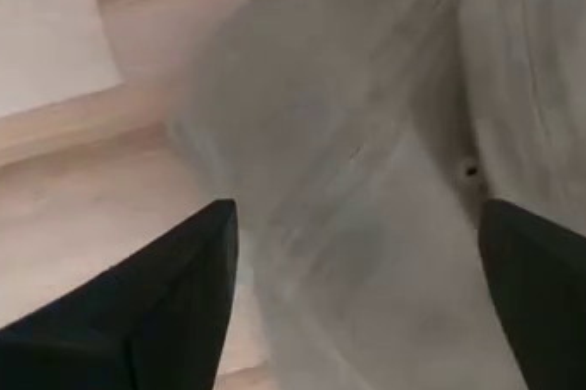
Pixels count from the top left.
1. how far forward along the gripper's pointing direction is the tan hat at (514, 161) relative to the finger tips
2.6 cm.
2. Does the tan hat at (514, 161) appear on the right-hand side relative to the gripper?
Yes.
